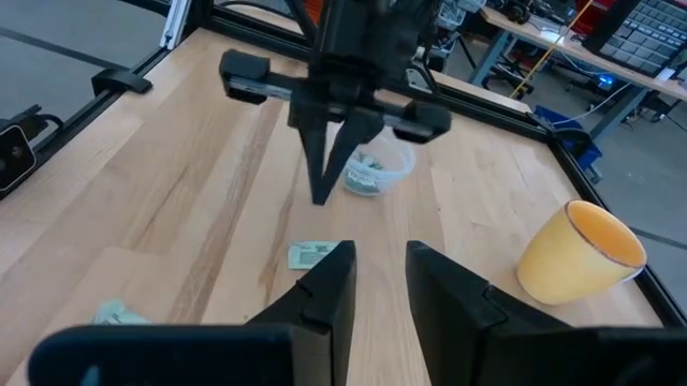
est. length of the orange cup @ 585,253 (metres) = 0.121
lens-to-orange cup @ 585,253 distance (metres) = 0.330
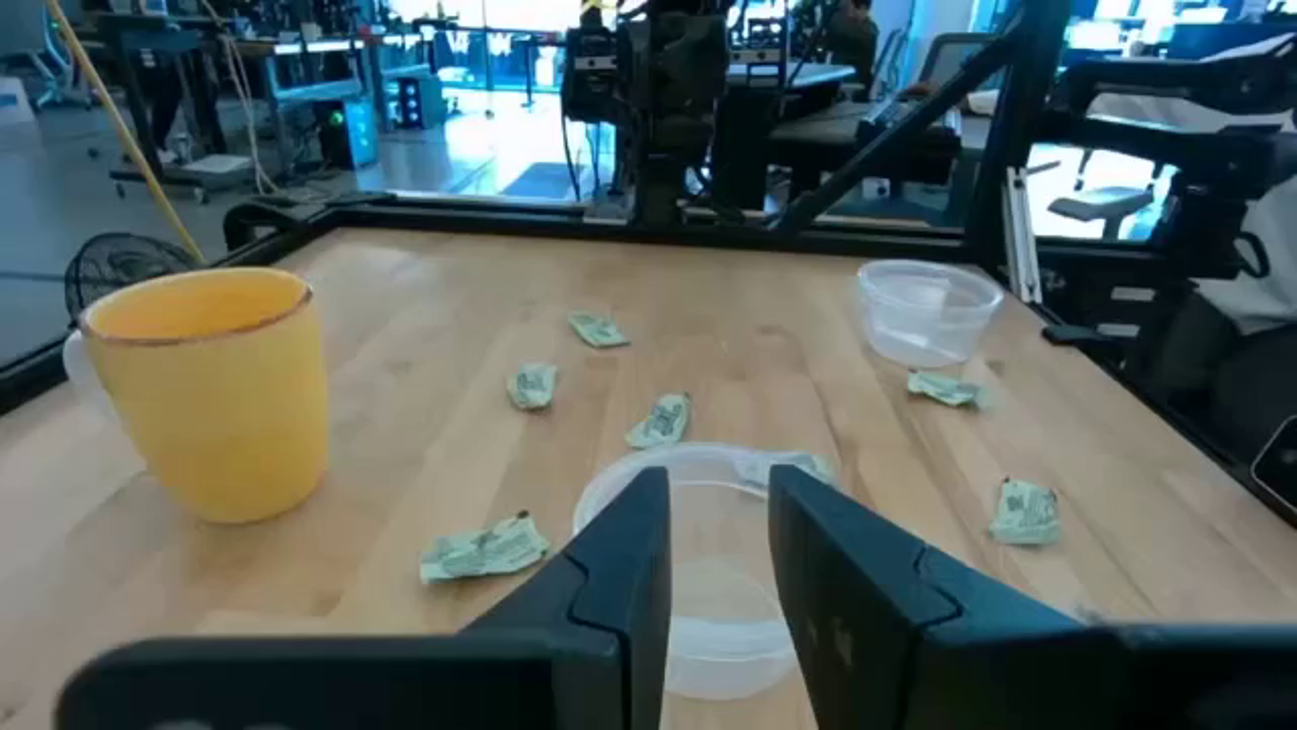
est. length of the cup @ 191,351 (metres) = 0.119
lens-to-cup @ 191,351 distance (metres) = 0.254
